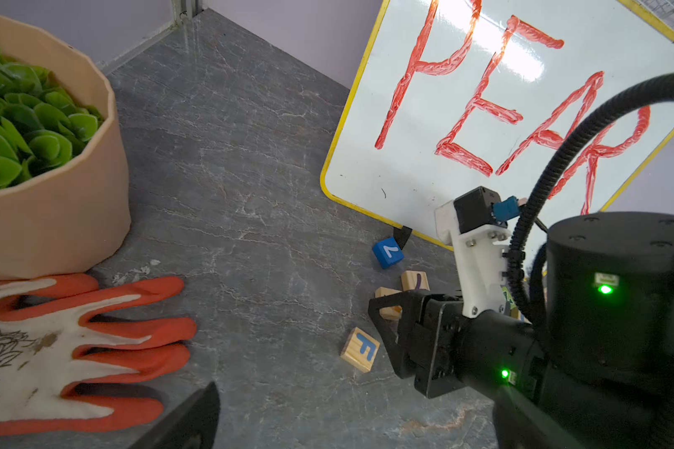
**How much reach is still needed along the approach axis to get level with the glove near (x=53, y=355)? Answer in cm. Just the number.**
7.7

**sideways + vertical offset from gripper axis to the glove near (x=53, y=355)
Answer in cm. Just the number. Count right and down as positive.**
[-20.1, 6.0]

